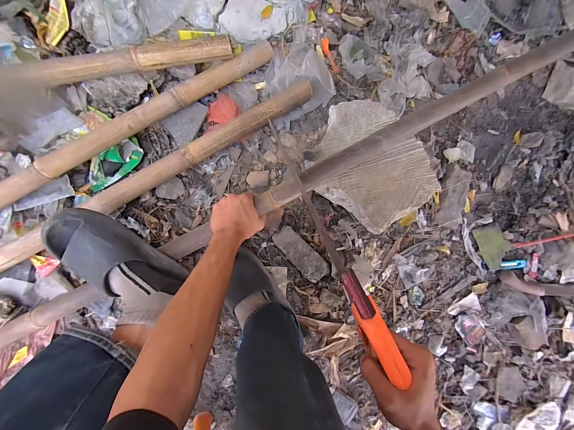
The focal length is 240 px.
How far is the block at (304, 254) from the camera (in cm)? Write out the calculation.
Edges: (278, 231), (323, 277)
Physical size: about 15.6 cm
Size in the image = sqrt((323 - 278)^2 + (277 - 231)^2) = 64 px
Depth = focal length * physical size / size in the image = 240 * 15.6 / 64 = 58.5 cm
